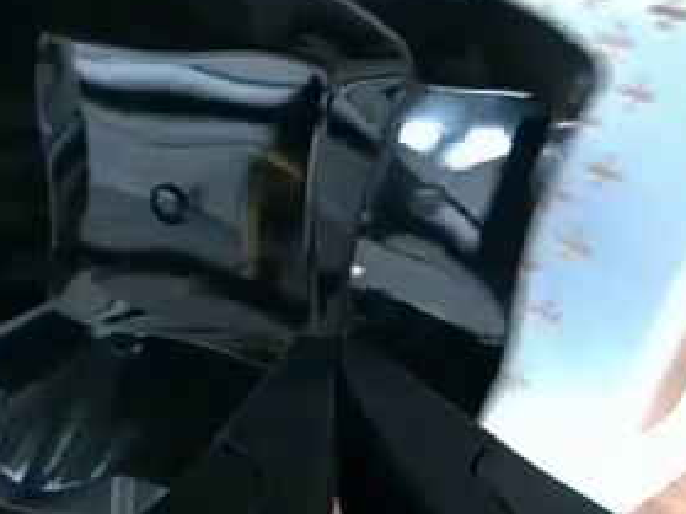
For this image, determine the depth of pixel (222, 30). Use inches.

Approximately 4.6 in.

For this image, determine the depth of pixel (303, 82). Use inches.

Approximately 4.7 in.

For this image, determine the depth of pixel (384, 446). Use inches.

Approximately 3.0 in.

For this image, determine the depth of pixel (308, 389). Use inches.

Approximately 3.4 in.

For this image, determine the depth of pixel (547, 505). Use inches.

Approximately 2.5 in.

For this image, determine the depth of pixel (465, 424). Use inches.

Approximately 3.1 in.

